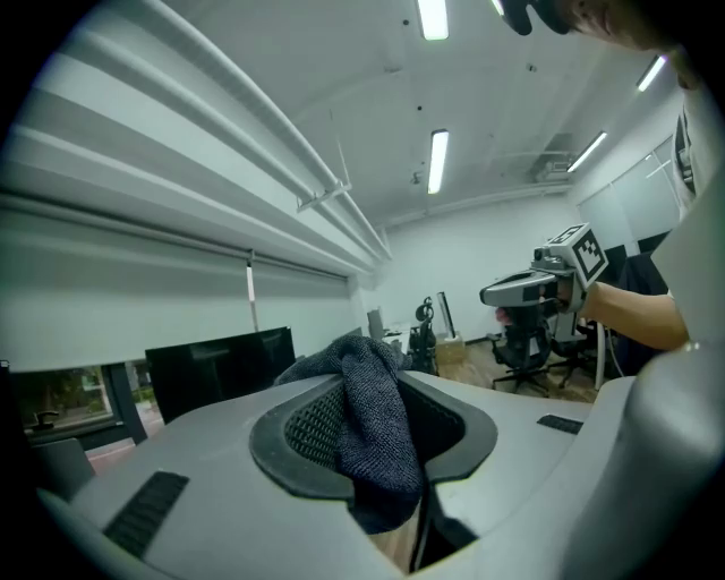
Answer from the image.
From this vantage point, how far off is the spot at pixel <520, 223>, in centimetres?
284.4 centimetres

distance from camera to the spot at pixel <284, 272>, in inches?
59.1 inches

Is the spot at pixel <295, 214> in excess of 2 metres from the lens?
No

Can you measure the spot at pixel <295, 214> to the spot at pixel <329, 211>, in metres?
0.280 metres

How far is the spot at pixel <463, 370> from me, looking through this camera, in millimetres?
2262 millimetres

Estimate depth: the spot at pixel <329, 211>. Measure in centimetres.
131.9 centimetres

